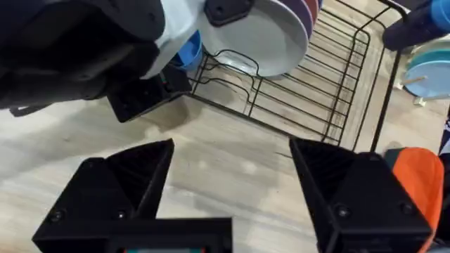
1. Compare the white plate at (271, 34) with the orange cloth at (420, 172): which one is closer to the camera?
the white plate
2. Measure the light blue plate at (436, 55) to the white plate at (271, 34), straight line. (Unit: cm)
33.0 cm
